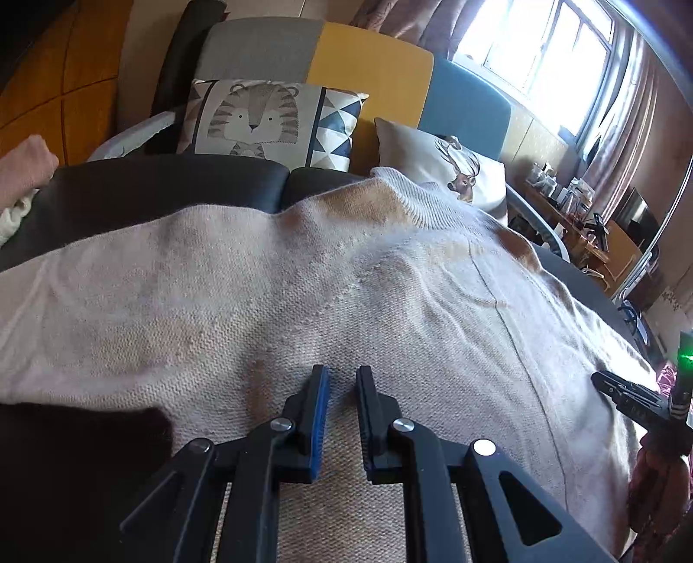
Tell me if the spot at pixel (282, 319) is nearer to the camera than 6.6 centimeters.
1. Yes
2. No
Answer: 2
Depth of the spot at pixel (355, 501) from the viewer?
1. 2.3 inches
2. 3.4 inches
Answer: 2
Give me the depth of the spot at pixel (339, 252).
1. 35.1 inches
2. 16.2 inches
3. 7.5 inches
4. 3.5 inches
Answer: 3
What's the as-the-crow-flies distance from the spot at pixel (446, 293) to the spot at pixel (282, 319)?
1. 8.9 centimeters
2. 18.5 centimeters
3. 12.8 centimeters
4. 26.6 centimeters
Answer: 3
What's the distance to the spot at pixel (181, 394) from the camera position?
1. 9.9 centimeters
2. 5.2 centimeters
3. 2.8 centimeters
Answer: 1
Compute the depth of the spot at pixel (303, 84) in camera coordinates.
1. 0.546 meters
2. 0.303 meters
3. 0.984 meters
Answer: 1
